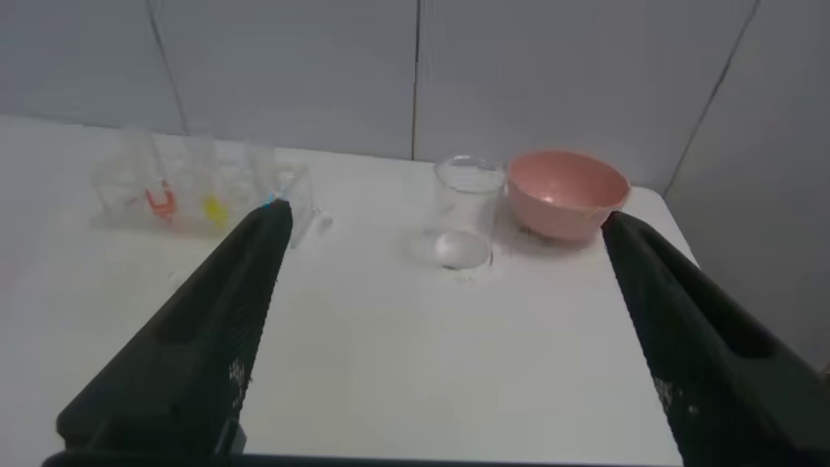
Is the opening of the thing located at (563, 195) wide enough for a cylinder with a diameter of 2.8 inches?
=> yes
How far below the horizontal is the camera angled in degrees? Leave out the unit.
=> 38
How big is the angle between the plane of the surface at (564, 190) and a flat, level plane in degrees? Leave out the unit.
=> 41
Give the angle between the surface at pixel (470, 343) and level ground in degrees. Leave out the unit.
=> 0
